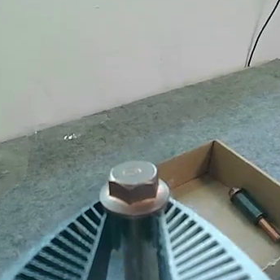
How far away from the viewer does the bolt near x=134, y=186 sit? 111 mm
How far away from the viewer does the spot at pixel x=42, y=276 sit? 87 mm
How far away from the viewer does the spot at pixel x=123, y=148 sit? 501 mm
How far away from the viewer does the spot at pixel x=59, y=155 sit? 484 mm
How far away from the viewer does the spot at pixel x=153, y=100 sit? 608 mm
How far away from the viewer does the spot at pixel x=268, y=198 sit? 389 mm
